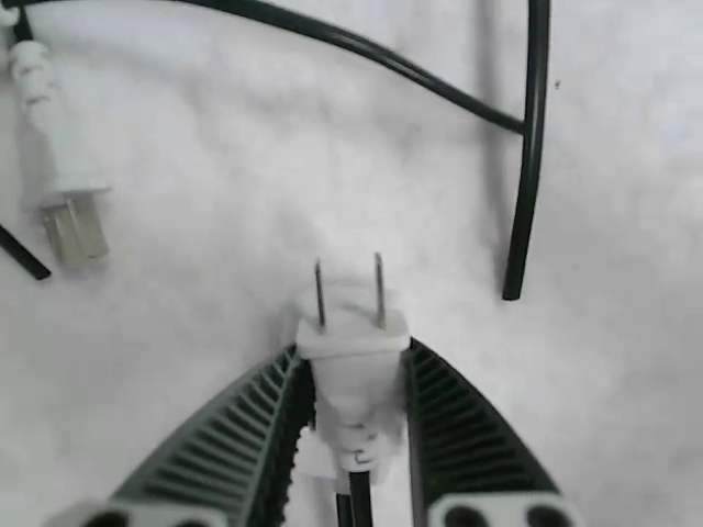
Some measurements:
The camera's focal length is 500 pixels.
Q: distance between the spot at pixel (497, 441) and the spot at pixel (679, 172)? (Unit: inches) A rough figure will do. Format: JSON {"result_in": 4}
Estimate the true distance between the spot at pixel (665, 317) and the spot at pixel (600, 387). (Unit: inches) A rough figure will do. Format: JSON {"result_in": 1}
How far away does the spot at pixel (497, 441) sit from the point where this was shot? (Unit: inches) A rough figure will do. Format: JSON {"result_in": 4}
